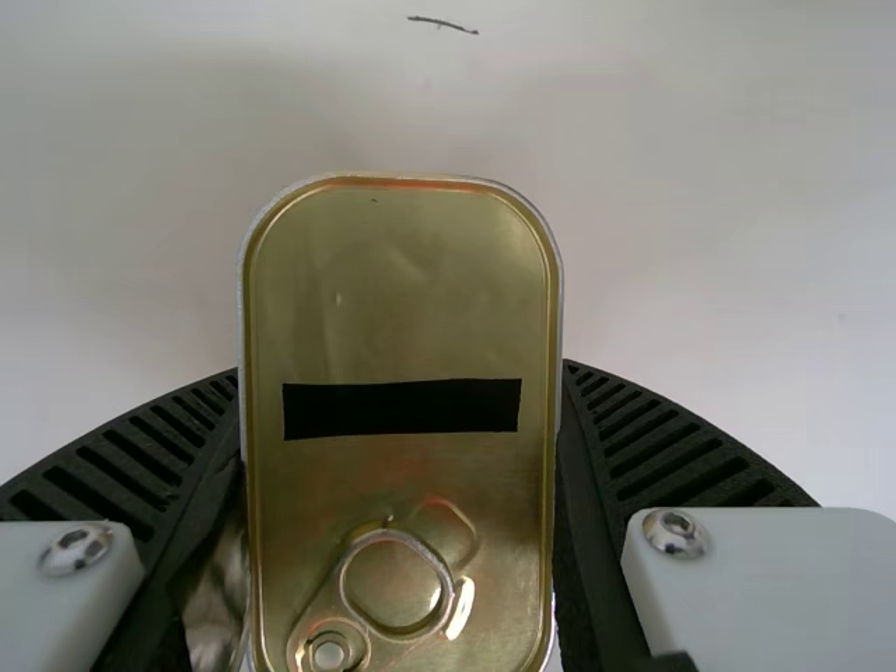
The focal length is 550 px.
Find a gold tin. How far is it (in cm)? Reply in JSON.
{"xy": [399, 310], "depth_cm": 9.8}
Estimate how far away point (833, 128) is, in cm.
19.9
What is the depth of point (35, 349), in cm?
16.2
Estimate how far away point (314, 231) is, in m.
0.095
